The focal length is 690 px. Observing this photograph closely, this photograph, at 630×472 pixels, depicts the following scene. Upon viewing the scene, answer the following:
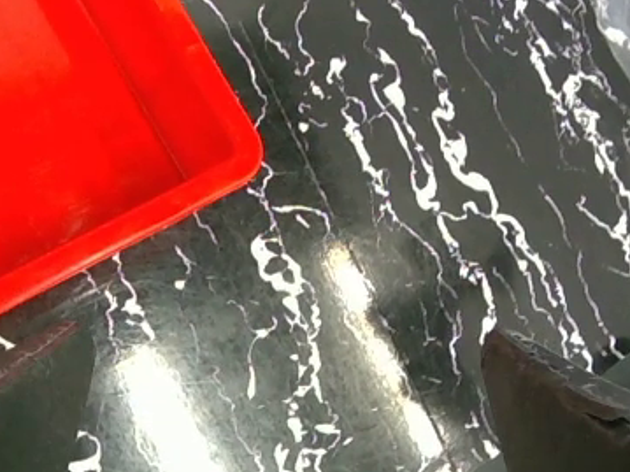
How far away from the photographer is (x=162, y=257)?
39.9 centimetres

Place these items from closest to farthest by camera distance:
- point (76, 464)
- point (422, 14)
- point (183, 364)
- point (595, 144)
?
point (76, 464)
point (183, 364)
point (422, 14)
point (595, 144)

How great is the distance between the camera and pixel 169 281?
398 mm

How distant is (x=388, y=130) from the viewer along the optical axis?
0.485 metres

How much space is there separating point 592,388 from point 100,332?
0.316m

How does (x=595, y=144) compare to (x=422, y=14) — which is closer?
(x=422, y=14)

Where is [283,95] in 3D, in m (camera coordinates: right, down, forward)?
(-0.021, -0.093, 0.456)

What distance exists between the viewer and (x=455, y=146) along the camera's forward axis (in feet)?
1.660

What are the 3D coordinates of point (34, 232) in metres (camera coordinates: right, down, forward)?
(-0.154, -0.002, 0.371)

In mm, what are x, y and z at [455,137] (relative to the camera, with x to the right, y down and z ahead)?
(103, -72, 508)

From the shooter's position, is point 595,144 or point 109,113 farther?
point 595,144

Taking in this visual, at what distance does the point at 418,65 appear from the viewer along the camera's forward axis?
50.9cm

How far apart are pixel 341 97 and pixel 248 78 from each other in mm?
67

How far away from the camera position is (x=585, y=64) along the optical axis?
58.2cm

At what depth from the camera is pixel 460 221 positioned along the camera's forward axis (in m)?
0.493

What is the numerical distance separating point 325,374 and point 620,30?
0.415 metres

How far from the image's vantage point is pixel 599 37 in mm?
597

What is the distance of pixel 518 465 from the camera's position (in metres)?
0.129

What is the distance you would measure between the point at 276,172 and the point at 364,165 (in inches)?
2.57

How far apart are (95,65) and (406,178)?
21.8 cm

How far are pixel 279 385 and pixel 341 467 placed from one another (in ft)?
0.210

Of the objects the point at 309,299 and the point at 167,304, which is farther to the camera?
the point at 309,299

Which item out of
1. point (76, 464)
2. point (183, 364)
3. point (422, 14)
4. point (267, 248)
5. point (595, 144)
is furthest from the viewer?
point (595, 144)
